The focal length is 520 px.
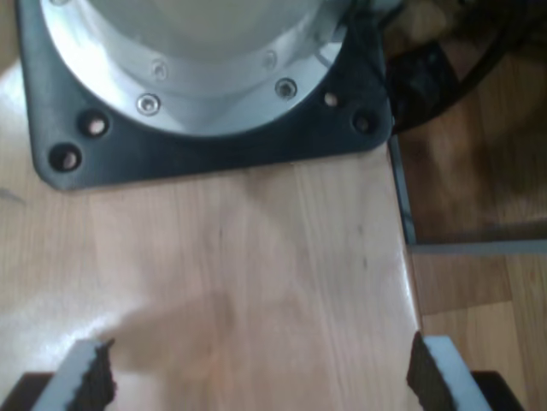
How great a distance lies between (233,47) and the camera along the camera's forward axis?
13.4 centimetres

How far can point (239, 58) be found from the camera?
0.142 meters

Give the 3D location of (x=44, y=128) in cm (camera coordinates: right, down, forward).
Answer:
(-8.9, -3.2, 20.4)

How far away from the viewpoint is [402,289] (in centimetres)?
22.5

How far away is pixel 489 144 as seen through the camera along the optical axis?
1.089 metres

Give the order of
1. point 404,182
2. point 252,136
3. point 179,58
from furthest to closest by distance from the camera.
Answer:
point 404,182 > point 252,136 > point 179,58

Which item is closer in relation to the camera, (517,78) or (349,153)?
(349,153)

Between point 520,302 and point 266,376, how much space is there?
0.986m

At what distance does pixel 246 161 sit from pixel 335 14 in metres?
0.074

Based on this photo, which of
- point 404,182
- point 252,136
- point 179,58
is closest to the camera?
point 179,58

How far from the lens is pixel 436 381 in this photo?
0.108 metres

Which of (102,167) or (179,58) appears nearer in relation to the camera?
(179,58)

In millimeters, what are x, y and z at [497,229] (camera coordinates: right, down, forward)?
(457, 40, 1080)

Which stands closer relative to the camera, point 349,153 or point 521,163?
point 349,153

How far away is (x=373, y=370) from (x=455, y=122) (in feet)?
3.140

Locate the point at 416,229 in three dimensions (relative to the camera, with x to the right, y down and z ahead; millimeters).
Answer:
(289, 42, 1061)

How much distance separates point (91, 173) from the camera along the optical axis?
0.206m

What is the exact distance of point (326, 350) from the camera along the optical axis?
0.715ft

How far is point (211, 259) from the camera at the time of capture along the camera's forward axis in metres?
0.215

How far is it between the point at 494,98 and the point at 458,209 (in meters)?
0.246

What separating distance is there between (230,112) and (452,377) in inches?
4.81

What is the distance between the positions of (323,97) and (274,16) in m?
0.083

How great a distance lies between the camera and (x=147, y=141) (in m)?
0.198
